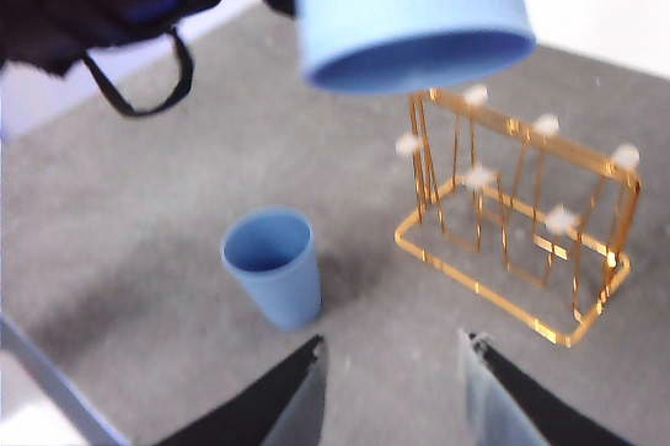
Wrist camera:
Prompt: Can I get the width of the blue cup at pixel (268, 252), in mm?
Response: about 73 mm

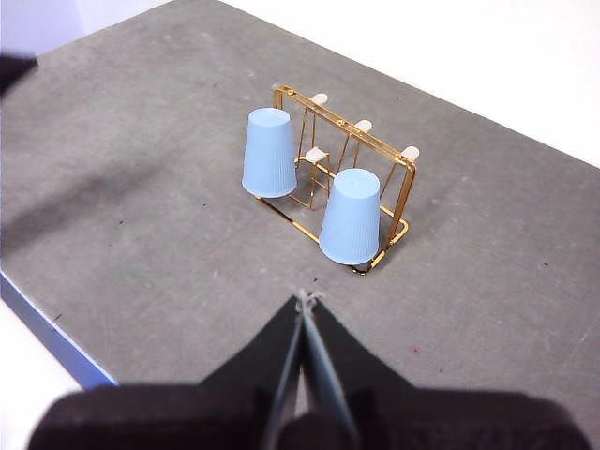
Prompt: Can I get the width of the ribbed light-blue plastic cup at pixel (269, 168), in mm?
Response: about 65 mm

